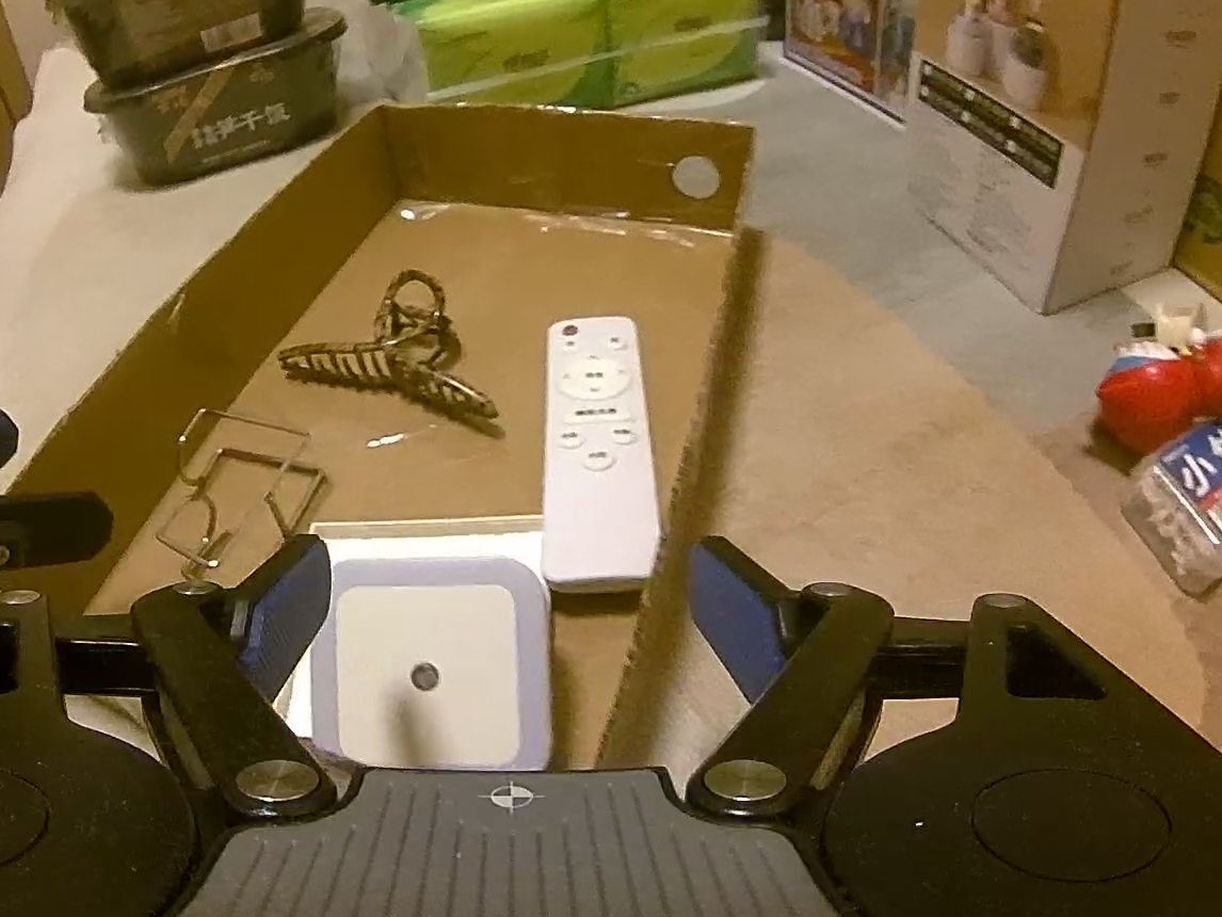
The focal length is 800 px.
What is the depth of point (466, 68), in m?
0.484
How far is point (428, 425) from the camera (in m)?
0.325
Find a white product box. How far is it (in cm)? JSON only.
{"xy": [1066, 91], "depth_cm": 27.4}
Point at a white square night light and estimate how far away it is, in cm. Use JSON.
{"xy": [437, 672], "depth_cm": 19.3}
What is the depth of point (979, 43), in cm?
31.8
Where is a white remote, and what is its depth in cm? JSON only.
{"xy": [597, 443], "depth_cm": 28.4}
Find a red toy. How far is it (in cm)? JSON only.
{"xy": [1162, 389], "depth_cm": 23.2}
